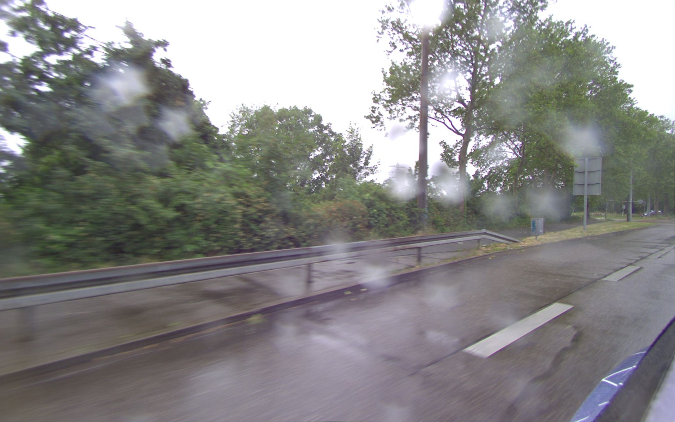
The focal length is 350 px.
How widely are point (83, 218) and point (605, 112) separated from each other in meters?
38.9

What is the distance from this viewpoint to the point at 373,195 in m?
15.0

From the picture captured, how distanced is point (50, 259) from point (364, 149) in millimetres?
20041

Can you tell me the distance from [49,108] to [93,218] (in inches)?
314

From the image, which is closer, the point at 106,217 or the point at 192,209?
the point at 106,217

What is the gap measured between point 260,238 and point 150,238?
9.62 feet

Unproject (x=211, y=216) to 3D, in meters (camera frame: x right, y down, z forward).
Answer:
(-2.96, 0.22, 8.47)

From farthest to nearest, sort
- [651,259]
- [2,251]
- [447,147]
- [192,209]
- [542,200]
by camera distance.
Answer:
[542,200]
[447,147]
[651,259]
[192,209]
[2,251]

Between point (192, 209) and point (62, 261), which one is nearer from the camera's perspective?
point (62, 261)

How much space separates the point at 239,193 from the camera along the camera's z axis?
9580 millimetres

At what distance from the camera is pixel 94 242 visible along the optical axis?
6.75 metres

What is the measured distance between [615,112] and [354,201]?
101 feet

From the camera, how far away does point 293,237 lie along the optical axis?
10.6 metres

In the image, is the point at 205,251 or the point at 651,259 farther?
the point at 651,259

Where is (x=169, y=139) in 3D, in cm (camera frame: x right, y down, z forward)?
(-559, -222, 1196)

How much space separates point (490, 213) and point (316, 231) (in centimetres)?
1644

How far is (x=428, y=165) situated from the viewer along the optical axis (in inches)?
659

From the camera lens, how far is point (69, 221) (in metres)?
7.00

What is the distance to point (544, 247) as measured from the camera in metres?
13.3

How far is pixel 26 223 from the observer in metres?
6.30

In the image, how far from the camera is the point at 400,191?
1671 centimetres

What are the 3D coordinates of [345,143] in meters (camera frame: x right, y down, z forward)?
(0.89, -4.44, 25.46)

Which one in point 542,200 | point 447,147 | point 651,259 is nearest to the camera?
point 651,259
